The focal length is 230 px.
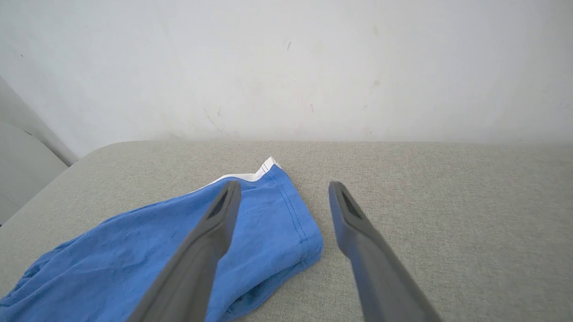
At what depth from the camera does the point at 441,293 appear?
0.17 m

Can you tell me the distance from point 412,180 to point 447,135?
0.25 metres

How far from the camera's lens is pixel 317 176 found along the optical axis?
30.7 cm

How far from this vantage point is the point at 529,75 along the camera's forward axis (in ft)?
1.14

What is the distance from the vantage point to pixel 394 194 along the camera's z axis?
259 millimetres

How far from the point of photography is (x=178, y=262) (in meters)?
0.07

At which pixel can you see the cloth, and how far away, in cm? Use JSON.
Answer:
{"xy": [283, 187], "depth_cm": 28.4}

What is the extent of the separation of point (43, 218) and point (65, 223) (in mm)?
72

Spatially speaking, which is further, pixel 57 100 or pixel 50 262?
pixel 57 100

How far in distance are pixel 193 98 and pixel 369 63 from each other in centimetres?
39.8

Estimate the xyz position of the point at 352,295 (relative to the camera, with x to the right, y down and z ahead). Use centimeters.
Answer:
(5.4, 11.0, 17.8)

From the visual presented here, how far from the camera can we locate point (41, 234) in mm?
320

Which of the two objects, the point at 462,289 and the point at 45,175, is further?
the point at 45,175

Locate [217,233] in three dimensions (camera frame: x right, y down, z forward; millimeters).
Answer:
(-25, 26, 80)

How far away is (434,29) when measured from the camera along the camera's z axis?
0.35 metres

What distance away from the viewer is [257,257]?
8.01 inches

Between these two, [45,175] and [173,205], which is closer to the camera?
[173,205]

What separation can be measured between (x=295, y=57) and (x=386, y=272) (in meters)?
0.43
